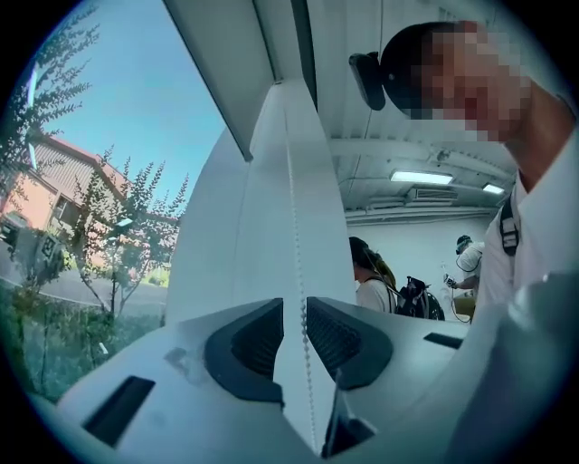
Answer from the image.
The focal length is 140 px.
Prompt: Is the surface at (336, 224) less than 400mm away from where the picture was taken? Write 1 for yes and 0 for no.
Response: 1

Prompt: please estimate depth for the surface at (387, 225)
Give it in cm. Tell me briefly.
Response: Relative to the camera, the surface at (387, 225) sits at a depth of 248.6cm.

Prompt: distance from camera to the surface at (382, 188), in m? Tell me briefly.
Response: The depth of the surface at (382, 188) is 2.056m.

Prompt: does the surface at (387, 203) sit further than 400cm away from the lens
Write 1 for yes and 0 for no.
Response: 0

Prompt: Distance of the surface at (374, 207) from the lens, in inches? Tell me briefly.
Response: The camera sees the surface at (374, 207) at a depth of 88.4in.

